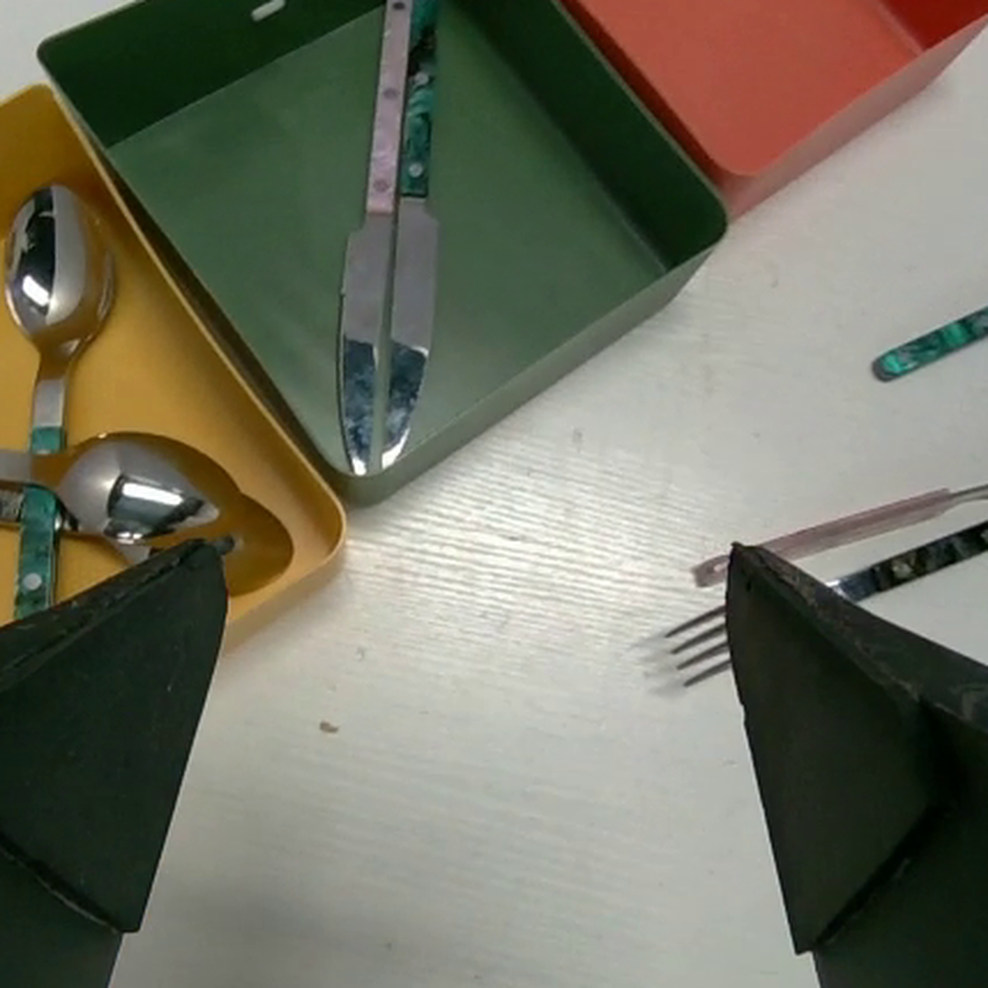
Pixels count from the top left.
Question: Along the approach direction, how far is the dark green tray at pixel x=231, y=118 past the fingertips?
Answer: 28.2 cm

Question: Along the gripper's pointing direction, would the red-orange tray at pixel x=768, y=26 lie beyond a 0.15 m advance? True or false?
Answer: true

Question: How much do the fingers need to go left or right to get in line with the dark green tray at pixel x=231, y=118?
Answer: left: 11.5 cm

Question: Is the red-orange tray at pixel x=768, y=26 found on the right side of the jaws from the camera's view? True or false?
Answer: true

